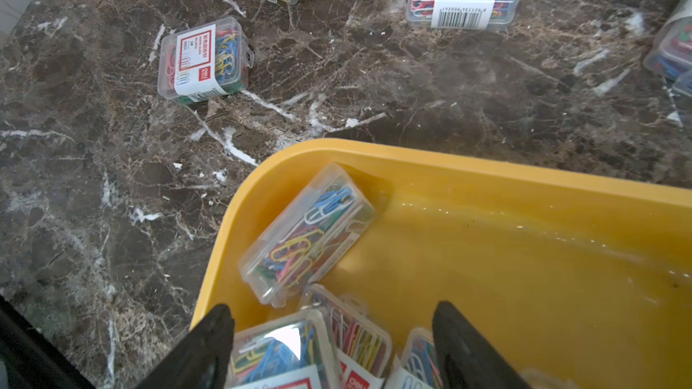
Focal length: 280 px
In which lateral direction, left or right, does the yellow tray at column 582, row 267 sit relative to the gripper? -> Right, no doubt.
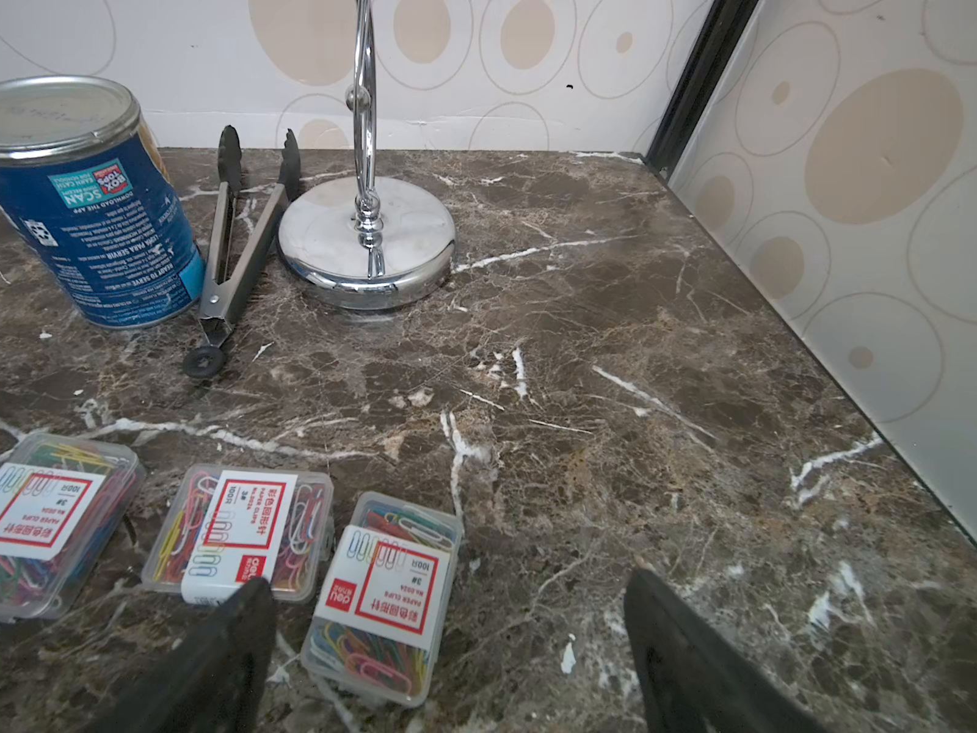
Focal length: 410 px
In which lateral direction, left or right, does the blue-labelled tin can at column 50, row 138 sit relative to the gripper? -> Left, no doubt.
